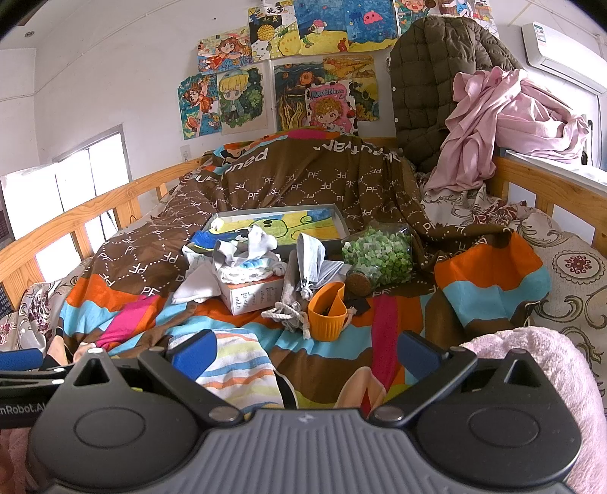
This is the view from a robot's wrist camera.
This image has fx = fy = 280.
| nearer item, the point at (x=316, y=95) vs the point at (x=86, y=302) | The point at (x=86, y=302). |
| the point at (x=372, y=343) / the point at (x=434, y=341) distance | 8 cm. |
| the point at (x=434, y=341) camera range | 29 cm. |
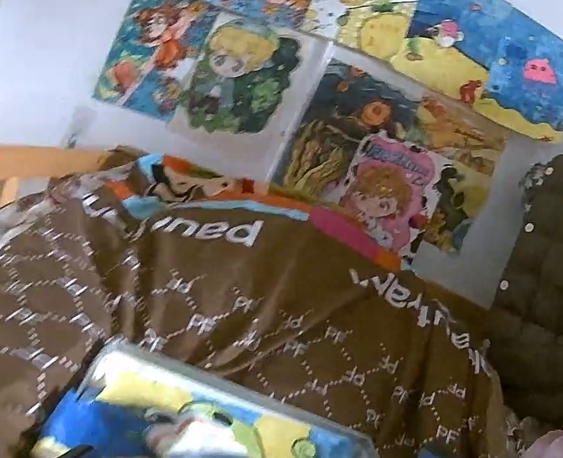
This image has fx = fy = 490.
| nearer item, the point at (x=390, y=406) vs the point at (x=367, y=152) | The point at (x=390, y=406). |
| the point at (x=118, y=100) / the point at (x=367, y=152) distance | 69 cm. |
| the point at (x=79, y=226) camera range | 75 cm. |
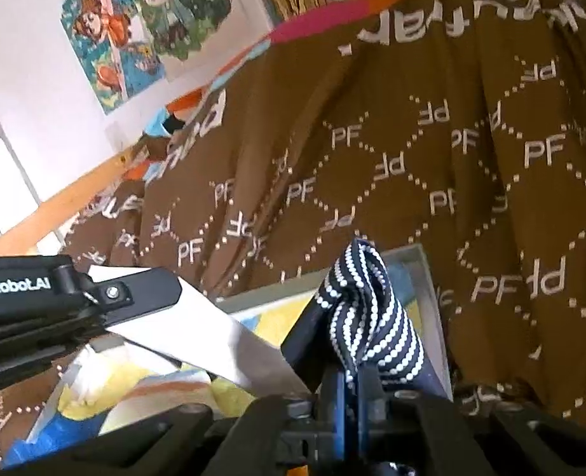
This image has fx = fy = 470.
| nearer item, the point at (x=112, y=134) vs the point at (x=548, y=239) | The point at (x=548, y=239). |
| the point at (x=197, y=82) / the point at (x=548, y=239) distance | 102 cm. |
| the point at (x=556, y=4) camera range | 45 cm. |
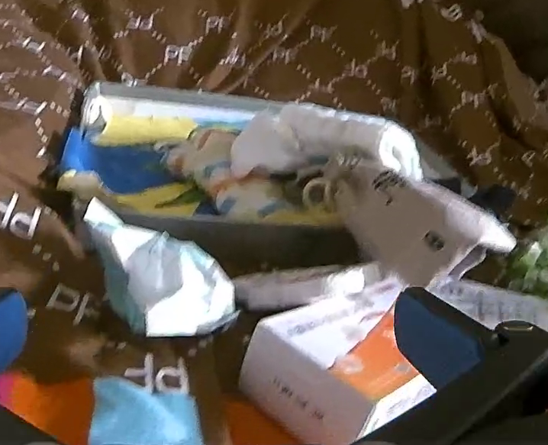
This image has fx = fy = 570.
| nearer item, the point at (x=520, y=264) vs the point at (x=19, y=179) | The point at (x=19, y=179). |
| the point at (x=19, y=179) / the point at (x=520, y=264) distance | 37 cm. |
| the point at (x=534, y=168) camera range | 62 cm. |
